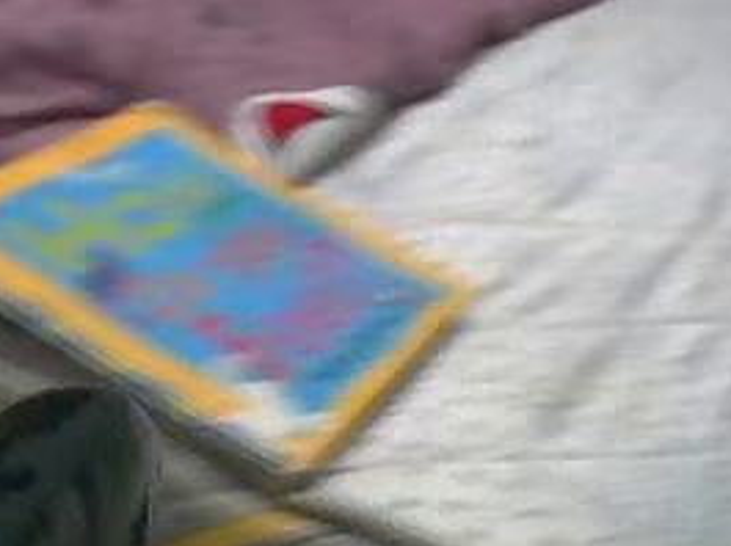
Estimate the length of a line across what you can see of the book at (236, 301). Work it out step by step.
True span ~ 18.5 cm
Edge pixels: (14, 164), (385, 393)
Span in pixels = sqrt((385 - 14)**2 + (393 - 164)**2) = 436 px
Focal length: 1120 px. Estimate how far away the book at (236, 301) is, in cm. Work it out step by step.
Depth = focal length * true span / span in pixels = 1120 * 18.5 / 436 = 47.5 cm
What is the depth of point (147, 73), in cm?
54.6
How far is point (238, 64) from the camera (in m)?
0.61
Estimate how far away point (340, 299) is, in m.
0.48
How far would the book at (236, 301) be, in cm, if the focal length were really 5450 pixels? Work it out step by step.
Depth = focal length * true span / span in pixels = 5450 * 18.5 / 436 = 231.2 cm
